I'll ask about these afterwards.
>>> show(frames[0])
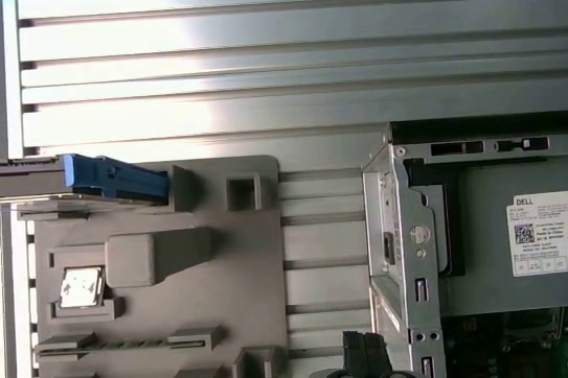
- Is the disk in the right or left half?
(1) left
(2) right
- (1)
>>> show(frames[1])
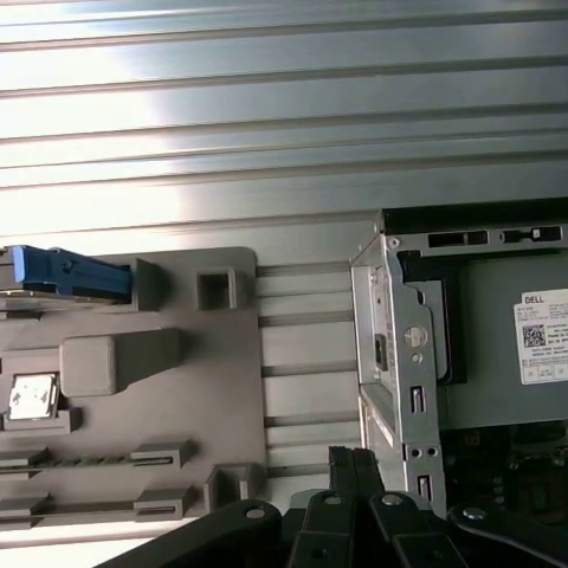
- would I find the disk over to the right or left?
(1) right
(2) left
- (2)
